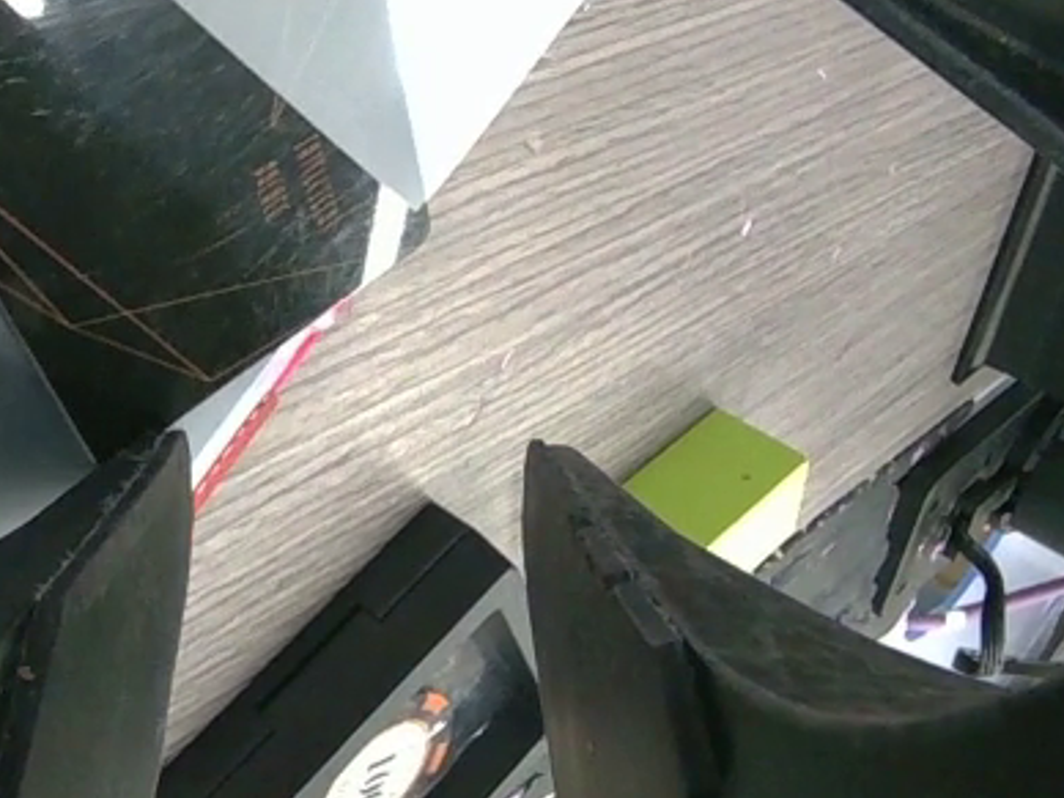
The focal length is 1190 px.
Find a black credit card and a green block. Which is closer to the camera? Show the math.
Black credit card: at (86, 119), depth: about 11.8 cm
Green block: at (717, 475), depth: about 25.7 cm
Depths: 11.8 < 25.7
Closer: black credit card
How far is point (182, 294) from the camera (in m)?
0.137
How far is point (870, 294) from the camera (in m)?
0.307
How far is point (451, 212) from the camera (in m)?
0.177
